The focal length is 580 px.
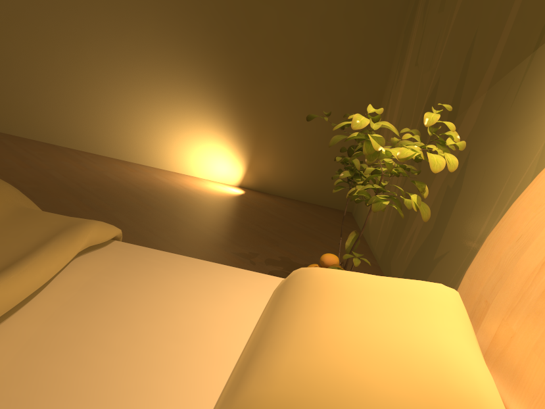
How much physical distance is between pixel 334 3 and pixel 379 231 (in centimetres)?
171

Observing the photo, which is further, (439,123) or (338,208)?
(338,208)

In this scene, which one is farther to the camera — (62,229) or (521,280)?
(62,229)

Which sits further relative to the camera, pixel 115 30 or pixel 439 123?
pixel 115 30

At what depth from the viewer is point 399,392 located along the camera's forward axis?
0.86 meters

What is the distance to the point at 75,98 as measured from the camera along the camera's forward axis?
14.1 feet

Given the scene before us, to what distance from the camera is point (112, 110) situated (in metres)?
4.31

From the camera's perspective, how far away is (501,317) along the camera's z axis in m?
1.36

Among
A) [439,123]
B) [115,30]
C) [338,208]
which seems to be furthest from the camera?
[338,208]

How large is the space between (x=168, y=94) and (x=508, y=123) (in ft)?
9.19

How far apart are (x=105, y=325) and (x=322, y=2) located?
138 inches

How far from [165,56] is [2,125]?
1.35 meters

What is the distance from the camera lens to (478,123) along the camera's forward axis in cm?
231

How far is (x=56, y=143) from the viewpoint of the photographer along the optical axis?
172 inches

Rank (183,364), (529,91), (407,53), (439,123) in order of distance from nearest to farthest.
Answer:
(183,364) → (529,91) → (439,123) → (407,53)

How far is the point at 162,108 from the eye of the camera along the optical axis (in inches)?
170

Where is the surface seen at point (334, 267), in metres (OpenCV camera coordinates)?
(0.18, 0.18, 1.70)

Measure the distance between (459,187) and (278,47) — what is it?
2.24 metres

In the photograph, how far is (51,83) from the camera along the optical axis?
14.0ft

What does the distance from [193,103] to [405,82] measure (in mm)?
1539

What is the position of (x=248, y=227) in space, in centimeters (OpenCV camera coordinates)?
(-14, 13, 345)

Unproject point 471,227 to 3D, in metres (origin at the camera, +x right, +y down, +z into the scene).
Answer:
(0.72, 0.08, 2.15)

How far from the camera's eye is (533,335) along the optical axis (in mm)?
1217
